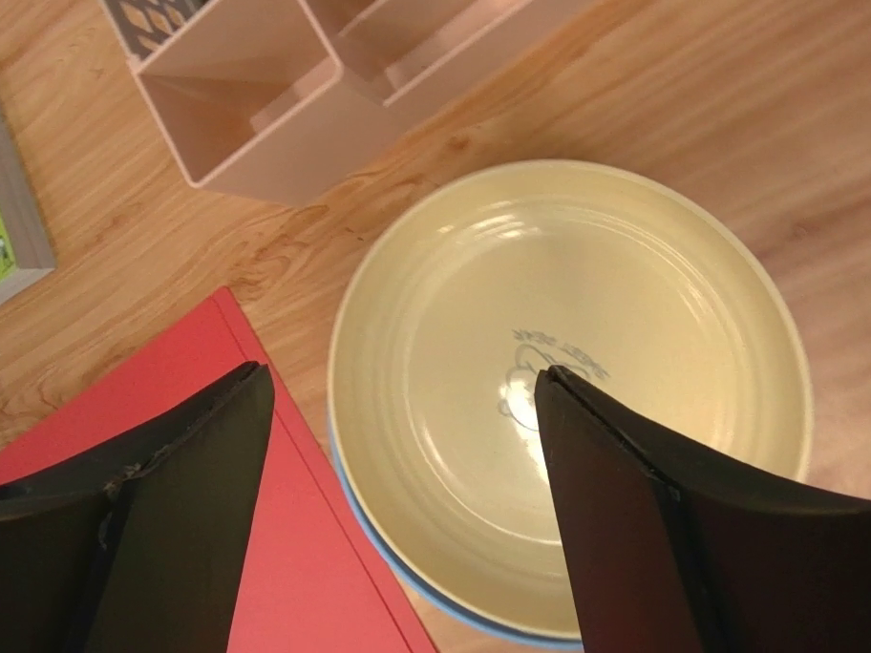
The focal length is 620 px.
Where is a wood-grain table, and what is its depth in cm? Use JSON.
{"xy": [860, 109], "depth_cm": 25.4}
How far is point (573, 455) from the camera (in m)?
0.115
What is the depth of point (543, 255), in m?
0.287
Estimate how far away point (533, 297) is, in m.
0.294
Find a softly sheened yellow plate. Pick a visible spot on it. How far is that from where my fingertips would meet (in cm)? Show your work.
Where the fingertips would meet: at (398, 378), depth: about 14.9 cm
Softly sheened yellow plate: at (631, 295), depth: about 27.6 cm
Ahead = object depth - fingertip depth = 27.6 - 14.9 = 12.7 cm
Right of the fingertips: about 10.4 cm
Down from the fingertips: about -2.2 cm
Total distance = sqrt(ahead^2 + right^2 + down^2) = sqrt(12.7^2 + 10.4^2 + (-2.2)^2) = 16.6 cm
